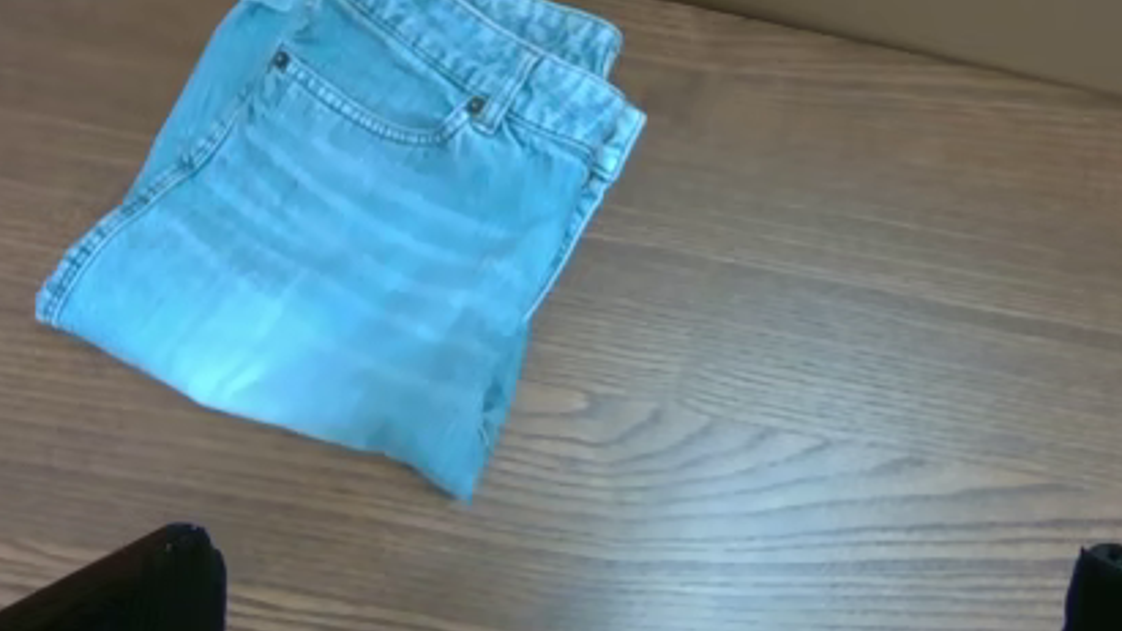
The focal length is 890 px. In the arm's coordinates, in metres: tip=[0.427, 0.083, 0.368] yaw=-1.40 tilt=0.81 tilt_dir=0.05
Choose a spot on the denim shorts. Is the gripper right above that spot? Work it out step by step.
Denim shorts: pixel (315, 269)
Going straight down, the gripper lands at: (547, 577)
Error right in the picture ≈ -0.126 m
Error up in the picture ≈ 0.146 m
Picture right, in the arm's axes = (cos(yaw), sin(yaw)) = (cos(-1.40), sin(-1.40)) = (0.170, -0.985)
Picture up, in the arm's axes = (-sin(yaw), cos(yaw)) = (0.985, 0.170)
Move = error right × picture right + error up × picture up = -0.126 × (0.170, -0.985) + 0.146 × (0.985, 0.170) = (0.122, 0.149) m
New position = tip + move = (0.427, 0.083) + (0.122, 0.149) = (0.549, 0.232) m
Length of the move = √(0.122² + 0.149²) = 0.193 m
Lined up (within 0.02 m)? 0.193 ≥ 0.02, so no
